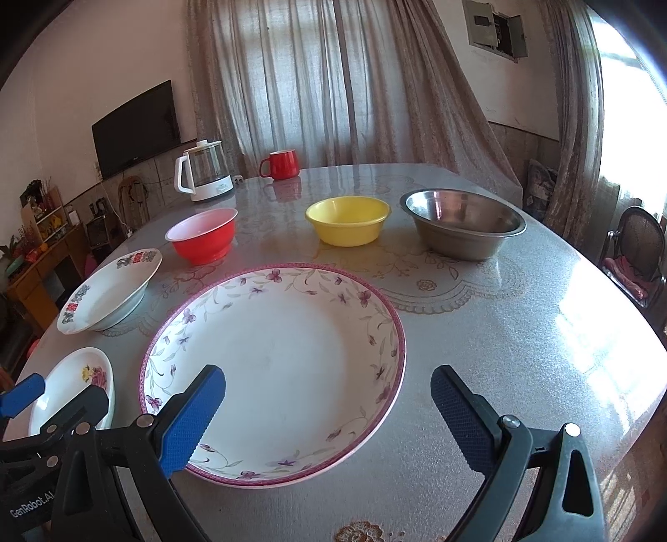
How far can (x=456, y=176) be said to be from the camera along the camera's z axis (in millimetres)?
652

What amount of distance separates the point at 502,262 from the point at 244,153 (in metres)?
1.90

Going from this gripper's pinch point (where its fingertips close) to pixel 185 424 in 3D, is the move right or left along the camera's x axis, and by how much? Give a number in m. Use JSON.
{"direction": "left", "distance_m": 0.049}

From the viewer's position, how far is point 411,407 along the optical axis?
152mm

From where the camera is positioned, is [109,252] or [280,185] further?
[109,252]

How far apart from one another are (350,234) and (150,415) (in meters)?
0.28

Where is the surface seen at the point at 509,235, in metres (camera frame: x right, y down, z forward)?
(0.196, -0.060, 0.222)

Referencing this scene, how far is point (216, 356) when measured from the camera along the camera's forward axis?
0.639 ft

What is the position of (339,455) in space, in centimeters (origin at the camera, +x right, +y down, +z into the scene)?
(0.5, 8.0, 10.7)

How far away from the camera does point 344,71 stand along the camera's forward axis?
50.47 inches

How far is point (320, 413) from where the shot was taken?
0.505ft

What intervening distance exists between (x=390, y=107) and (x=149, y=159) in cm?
198.6

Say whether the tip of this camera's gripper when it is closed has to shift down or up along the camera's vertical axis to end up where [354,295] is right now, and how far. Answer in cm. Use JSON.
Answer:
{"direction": "up", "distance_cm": 3.3}

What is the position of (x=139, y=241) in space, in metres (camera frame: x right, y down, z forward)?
(-0.451, -0.118, 0.484)

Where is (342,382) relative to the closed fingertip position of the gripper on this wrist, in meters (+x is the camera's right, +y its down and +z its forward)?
(0.009, 0.027, 0.041)

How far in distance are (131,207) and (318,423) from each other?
2.56 metres

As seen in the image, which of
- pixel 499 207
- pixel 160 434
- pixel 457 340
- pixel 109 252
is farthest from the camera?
pixel 109 252

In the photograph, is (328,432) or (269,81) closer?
(328,432)

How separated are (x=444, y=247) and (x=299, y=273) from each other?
171 millimetres

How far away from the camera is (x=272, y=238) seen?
0.38 metres

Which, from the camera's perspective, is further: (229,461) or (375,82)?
(375,82)

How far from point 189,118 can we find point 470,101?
210.4 cm

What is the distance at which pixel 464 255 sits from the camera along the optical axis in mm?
271

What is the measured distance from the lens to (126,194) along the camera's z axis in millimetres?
1686

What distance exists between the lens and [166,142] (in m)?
1.52

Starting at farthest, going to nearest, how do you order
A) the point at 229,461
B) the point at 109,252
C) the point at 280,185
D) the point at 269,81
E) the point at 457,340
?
1. the point at 109,252
2. the point at 269,81
3. the point at 280,185
4. the point at 457,340
5. the point at 229,461

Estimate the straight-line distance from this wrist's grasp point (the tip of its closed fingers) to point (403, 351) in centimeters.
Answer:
5.2
